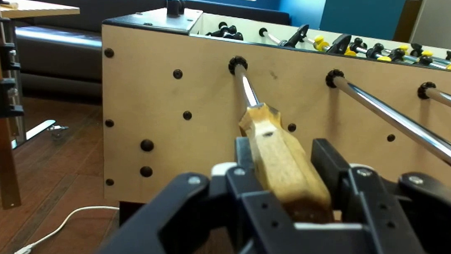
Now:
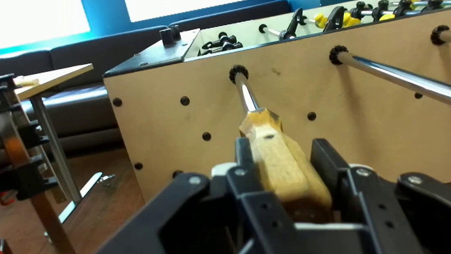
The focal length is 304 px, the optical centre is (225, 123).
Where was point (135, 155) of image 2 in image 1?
[109, 112]
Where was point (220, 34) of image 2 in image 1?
[221, 23]
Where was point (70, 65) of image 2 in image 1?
[53, 2]
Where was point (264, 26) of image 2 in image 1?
[265, 31]
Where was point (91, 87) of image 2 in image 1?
[70, 32]
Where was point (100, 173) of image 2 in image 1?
[52, 121]
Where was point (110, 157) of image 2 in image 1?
[69, 108]
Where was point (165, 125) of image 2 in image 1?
[150, 91]
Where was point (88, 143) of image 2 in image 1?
[49, 88]
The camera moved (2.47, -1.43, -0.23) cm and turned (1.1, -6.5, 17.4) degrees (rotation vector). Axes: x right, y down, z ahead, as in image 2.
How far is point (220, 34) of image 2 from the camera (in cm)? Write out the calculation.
In image 1: (221, 23)
Lens distortion: small
Without the rotation = (221, 23) rotated by (-1.1, 6.5, -17.4) degrees = (226, 30)
Disparity in x = 226 - 220 = 6 px, too small to triangulate
Estimated depth ~ 115.0 cm
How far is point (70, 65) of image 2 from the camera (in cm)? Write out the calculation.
In image 1: (53, 2)
Lens distortion: small
Without the rotation = (53, 2) rotated by (-1.1, 6.5, -17.4) degrees = (71, 64)
Disparity in x = 71 - 70 = 1 px, too small to triangulate
Estimated depth ~ 289.0 cm
